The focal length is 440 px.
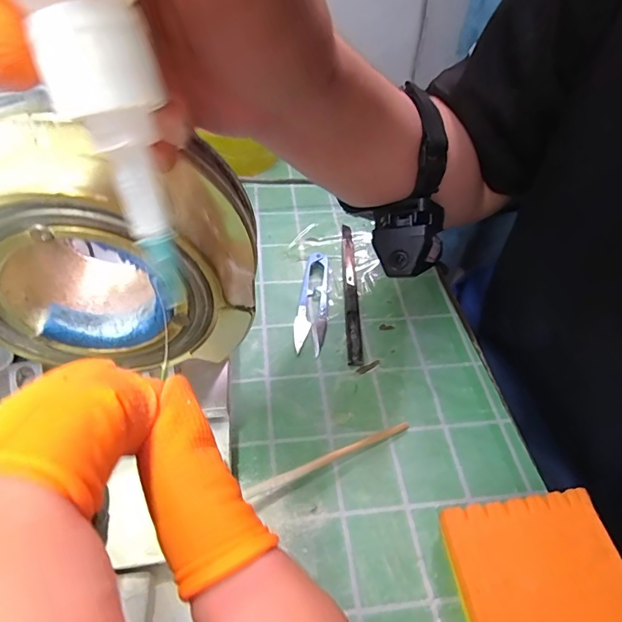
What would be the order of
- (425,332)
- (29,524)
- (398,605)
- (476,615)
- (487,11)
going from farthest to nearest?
(487,11)
(425,332)
(398,605)
(476,615)
(29,524)

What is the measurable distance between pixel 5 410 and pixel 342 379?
0.24 meters

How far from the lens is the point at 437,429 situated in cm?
29.4

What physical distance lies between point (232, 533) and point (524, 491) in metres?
0.24

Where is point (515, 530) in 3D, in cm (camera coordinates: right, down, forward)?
(10.5, 11.2, 22.7)

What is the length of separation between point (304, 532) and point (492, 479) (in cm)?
12.1

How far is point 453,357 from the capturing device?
33.4 cm

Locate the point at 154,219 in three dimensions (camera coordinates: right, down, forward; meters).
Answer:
(-0.036, -0.021, 0.101)

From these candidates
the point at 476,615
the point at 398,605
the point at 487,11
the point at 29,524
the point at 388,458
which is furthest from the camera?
the point at 487,11

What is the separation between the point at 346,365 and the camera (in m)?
0.32

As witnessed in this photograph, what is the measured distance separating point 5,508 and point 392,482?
0.783ft

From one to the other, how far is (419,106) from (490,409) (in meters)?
0.20

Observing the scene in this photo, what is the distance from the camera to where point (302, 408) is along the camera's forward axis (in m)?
0.30

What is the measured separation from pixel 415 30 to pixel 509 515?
23.84 inches

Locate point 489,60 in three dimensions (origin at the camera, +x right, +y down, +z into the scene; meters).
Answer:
(0.109, -0.153, 0.270)

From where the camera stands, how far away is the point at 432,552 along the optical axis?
243mm

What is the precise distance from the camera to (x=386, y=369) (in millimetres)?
325

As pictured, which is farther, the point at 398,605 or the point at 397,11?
the point at 397,11

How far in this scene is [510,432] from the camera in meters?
0.29

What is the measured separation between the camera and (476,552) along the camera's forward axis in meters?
0.22

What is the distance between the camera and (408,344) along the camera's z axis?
340 millimetres

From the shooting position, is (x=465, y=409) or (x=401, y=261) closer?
(x=401, y=261)

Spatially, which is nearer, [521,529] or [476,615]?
[476,615]
